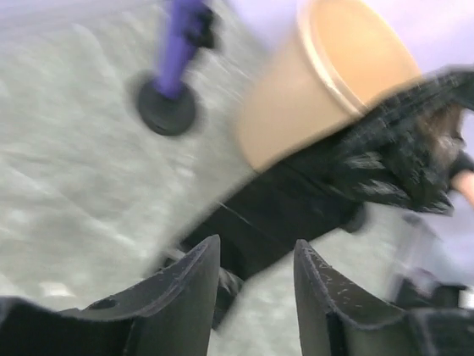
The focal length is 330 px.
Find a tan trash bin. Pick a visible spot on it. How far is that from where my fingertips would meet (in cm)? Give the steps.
Where the fingertips would meet: at (256, 245), depth ≈ 14.9 cm
Tan trash bin: at (343, 59), depth ≈ 57.9 cm
Ahead = object depth - fingertip depth = 57.9 - 14.9 = 43.0 cm
Right of the fingertips ≈ 13.5 cm
Down from the fingertips ≈ -27.4 cm
Total distance = √(ahead² + right² + down²) = √(43.0² + 13.5² + (-27.4)²) = 52.7 cm
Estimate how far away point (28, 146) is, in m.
0.403
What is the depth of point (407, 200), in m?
0.272
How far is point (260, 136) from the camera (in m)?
0.522
